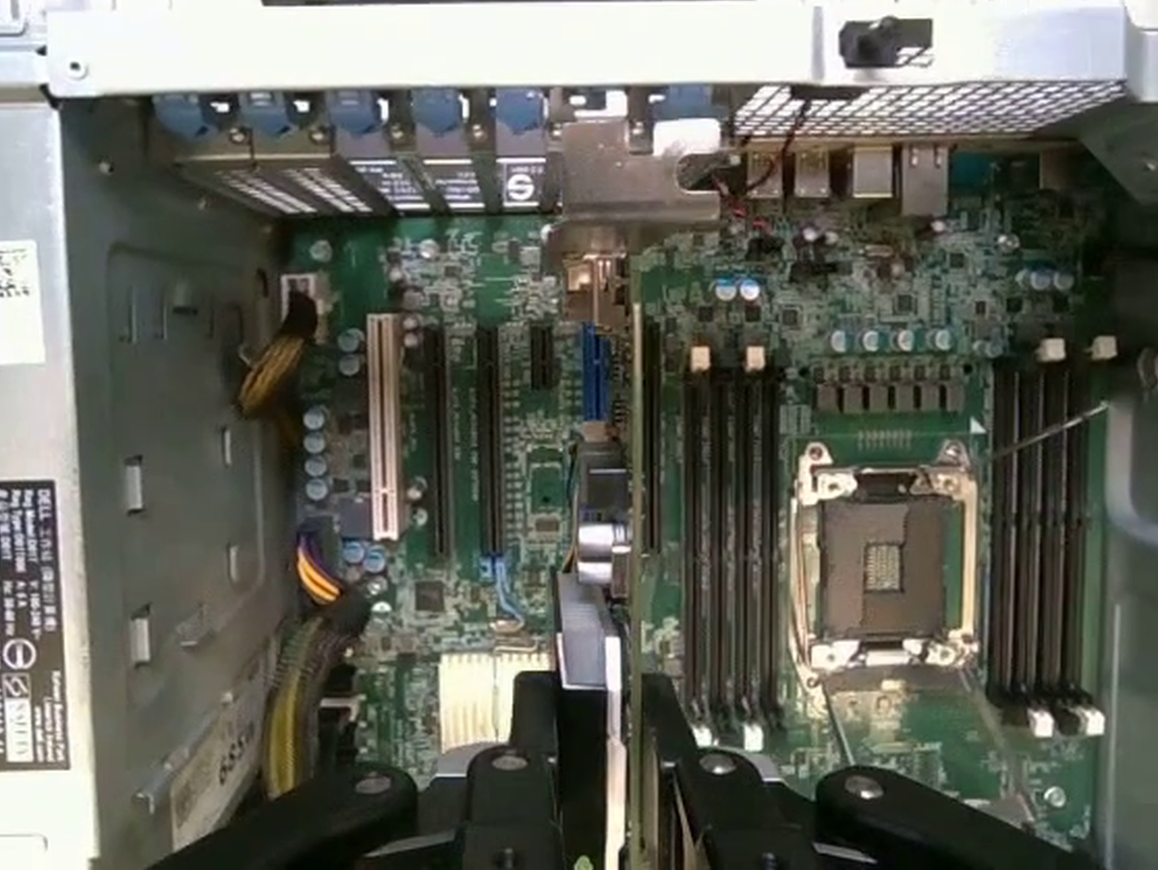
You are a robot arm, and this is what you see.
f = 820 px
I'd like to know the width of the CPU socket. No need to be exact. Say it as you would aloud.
eight centimetres
